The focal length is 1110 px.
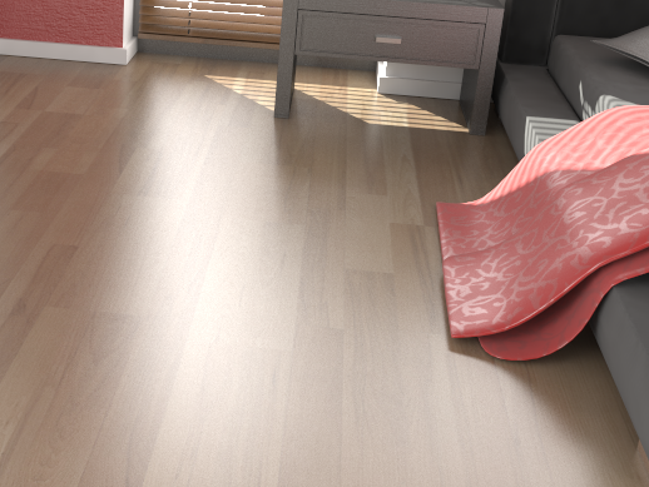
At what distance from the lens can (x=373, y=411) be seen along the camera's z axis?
207cm

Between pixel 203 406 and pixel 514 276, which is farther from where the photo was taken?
pixel 514 276

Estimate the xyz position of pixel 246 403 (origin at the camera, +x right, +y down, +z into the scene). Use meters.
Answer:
(-0.14, 0.29, 2.04)

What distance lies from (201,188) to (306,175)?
0.34m

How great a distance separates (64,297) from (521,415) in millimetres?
972

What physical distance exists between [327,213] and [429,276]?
418 mm

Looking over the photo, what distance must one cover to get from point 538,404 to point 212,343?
64 cm

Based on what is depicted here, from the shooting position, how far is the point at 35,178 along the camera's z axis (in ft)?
9.84

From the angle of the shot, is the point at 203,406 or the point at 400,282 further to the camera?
the point at 400,282

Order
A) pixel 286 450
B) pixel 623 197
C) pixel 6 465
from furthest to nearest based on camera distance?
pixel 623 197 > pixel 286 450 > pixel 6 465

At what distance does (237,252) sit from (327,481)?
0.92m

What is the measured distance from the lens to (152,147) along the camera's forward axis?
3334mm

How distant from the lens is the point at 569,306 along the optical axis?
235 centimetres

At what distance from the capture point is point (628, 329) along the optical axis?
2096 mm

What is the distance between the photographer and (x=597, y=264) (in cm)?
226

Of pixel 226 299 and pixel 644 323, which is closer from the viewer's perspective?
pixel 644 323

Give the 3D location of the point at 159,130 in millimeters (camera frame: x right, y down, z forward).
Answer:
(-522, -358, 3486)

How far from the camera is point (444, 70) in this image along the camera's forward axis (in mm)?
4105

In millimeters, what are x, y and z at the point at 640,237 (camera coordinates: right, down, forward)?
(614, -14, 2258)

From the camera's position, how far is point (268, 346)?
2256 mm

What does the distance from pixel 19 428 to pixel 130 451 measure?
20 centimetres

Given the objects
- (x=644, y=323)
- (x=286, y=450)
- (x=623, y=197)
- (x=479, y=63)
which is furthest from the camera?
(x=479, y=63)

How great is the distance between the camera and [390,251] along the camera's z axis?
2.77 meters
